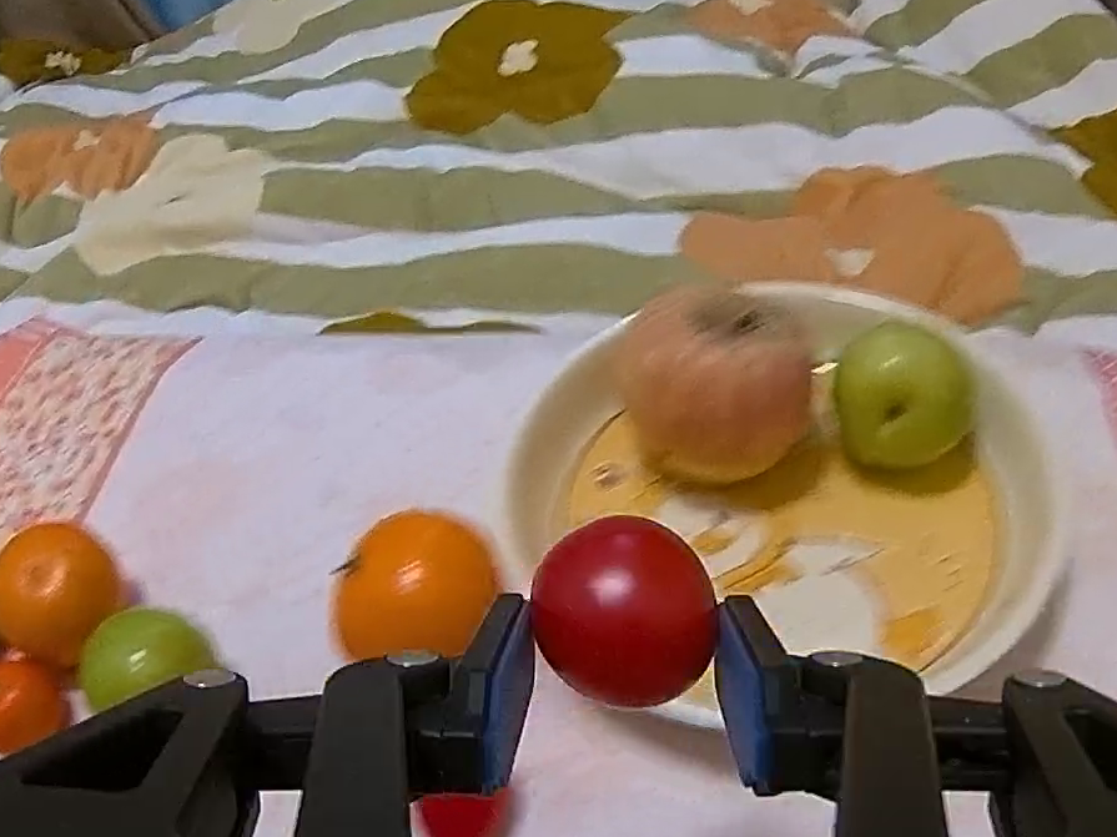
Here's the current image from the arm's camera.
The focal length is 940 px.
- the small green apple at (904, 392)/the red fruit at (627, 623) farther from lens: The small green apple
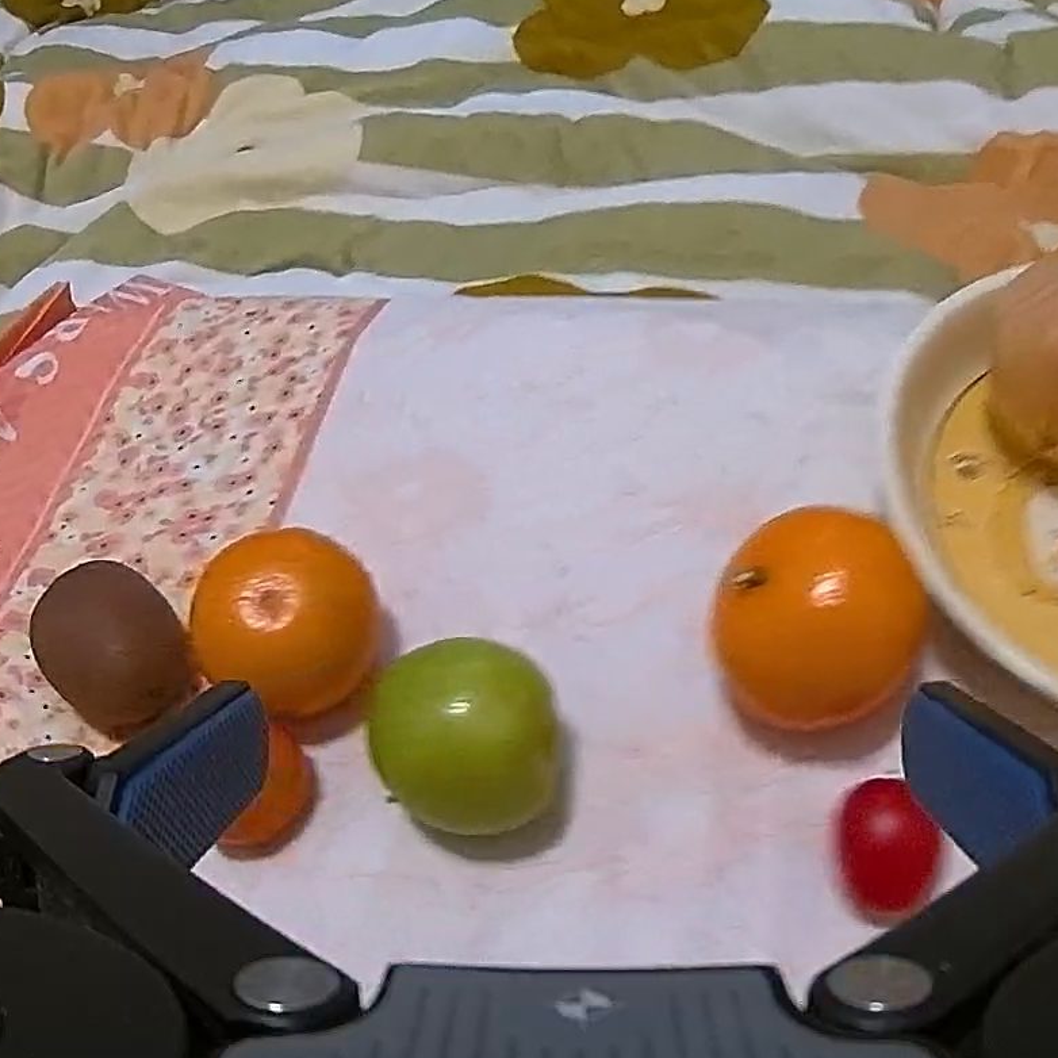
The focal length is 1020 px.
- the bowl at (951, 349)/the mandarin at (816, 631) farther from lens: The bowl
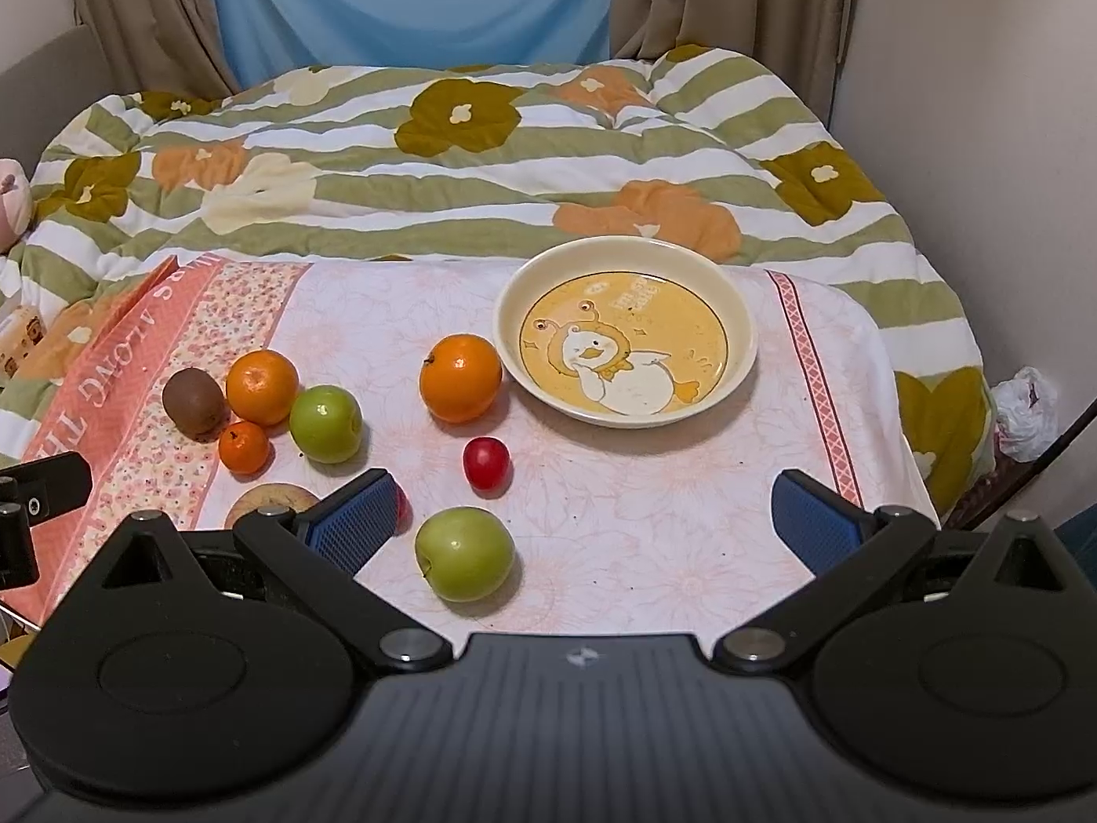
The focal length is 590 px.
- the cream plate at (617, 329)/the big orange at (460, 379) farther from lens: The cream plate
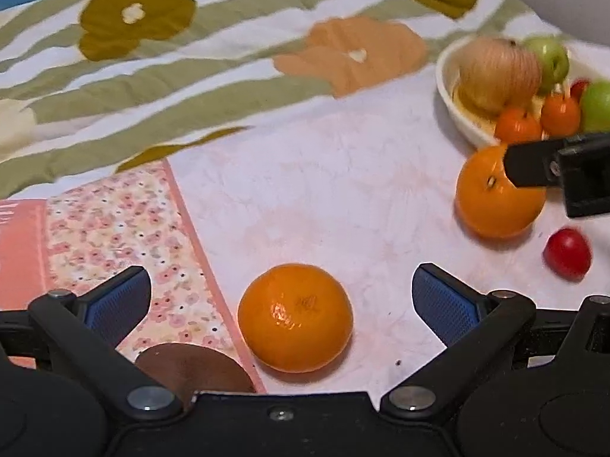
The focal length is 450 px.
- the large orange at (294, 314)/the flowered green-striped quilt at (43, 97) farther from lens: The flowered green-striped quilt
